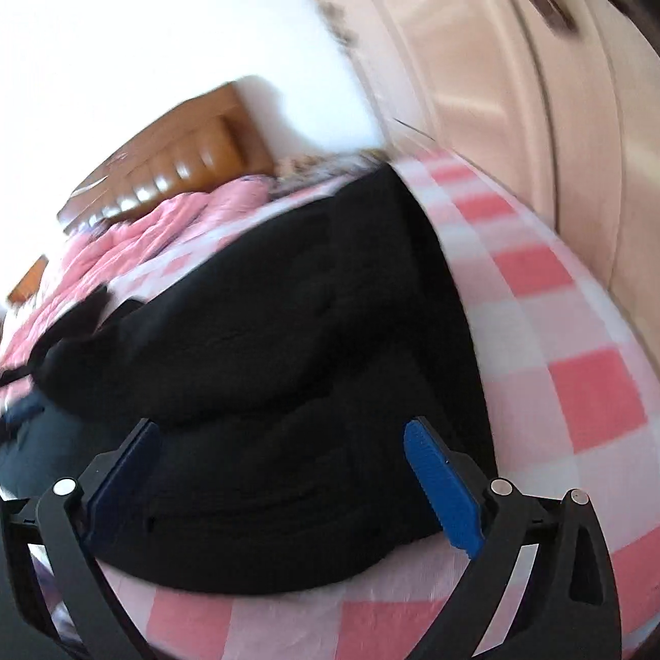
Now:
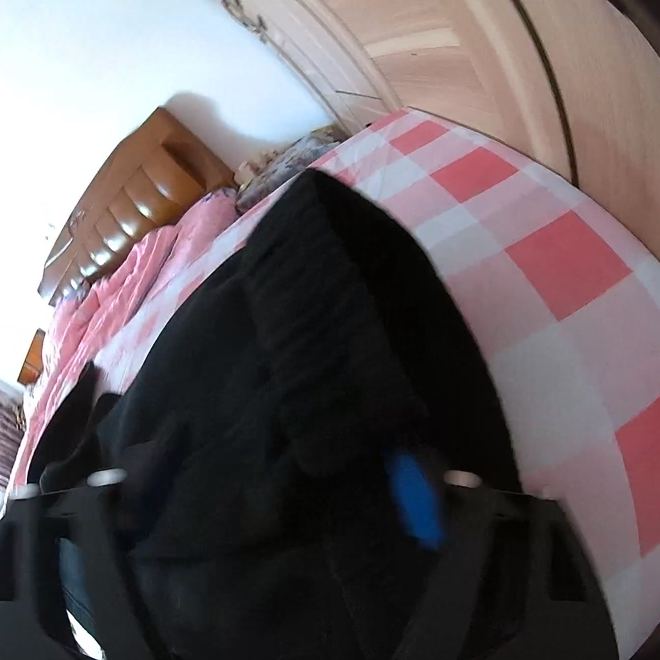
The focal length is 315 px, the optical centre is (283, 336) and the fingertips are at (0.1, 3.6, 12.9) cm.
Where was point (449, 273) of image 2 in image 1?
[449, 262]
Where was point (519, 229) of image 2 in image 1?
[504, 247]
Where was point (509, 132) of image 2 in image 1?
[520, 187]
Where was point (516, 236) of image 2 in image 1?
[501, 250]
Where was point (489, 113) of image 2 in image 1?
[510, 170]
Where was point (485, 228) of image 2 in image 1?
[481, 242]
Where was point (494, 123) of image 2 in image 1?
[511, 178]
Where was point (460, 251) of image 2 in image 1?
[460, 250]
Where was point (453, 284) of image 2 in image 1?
[452, 266]
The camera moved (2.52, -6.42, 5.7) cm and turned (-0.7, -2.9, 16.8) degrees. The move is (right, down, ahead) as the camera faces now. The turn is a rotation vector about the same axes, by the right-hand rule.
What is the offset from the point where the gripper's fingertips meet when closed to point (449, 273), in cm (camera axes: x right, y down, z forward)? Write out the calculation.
Same point in image 1: (449, 262)
Lens distortion: too large to triangulate
Depth ≈ 15.8 cm
Right of the camera ≈ 9.4 cm
Down from the camera ≈ -3.6 cm
Offset = (right, down, depth) − fingertips = (9.4, -3.6, 15.8) − (0.1, 3.6, 12.9) = (9.3, -7.2, 2.9) cm
Between the fingers? no
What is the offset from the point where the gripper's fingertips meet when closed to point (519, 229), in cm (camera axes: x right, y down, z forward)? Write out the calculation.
Same point in image 1: (504, 247)
Lens distortion: too large to triangulate
Depth ≈ 13.5 cm
Right of the camera ≈ 13.5 cm
Down from the camera ≈ -6.1 cm
Offset = (right, down, depth) − fingertips = (13.5, -6.1, 13.5) − (0.1, 3.6, 12.9) = (13.4, -9.7, 0.6) cm
Between the fingers? no
